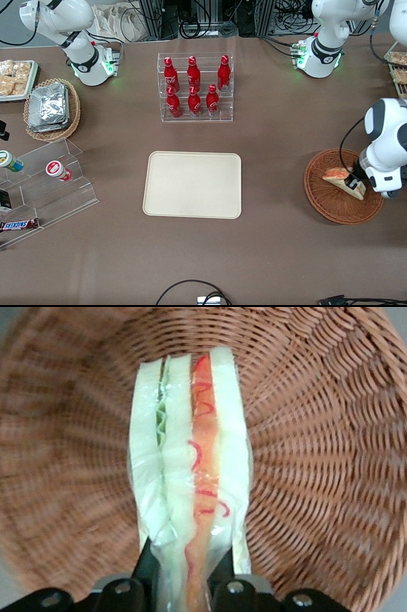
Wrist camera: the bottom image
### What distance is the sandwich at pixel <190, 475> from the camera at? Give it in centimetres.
15.5 cm

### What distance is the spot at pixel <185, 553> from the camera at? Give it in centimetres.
14.3 cm

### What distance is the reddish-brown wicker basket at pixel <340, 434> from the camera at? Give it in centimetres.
27.4 cm

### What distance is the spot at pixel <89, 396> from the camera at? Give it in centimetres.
29.2 cm

